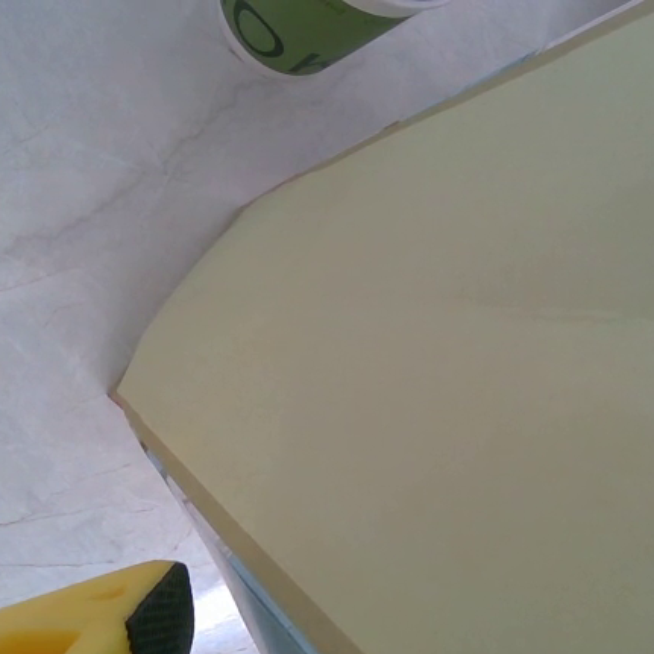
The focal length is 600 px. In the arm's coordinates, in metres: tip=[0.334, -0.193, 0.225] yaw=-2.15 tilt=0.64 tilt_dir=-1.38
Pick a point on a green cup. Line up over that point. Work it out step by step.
Green cup: at (305, 31)
Going straight down, the gripper lands at: (137, 435)
Gap right in the picture ≈ 0.056 m
Gap up in the picture ≈ 0.166 m
Picture right, in the arm's axes = (cos(yaw), sin(yaw)) = (cos(-2.15), sin(-2.15)) = (-0.547, -0.837)
Picture up, in the arm's axes = (-sin(yaw), cos(yaw)) = (0.837, -0.547)
Move = gap right × picture right + gap up × picture up = 0.056 × (-0.547, -0.837) + 0.166 × (0.837, -0.547) = (0.108, -0.138) m
New position = tip + move = (0.334, -0.193) + (0.108, -0.138) = (0.442, -0.331) m
Distance to move = √(0.108² + (-0.138)²) = 0.175 m
Lined up before moving (within 0.02 m)? 0.175 ≥ 0.02, so no
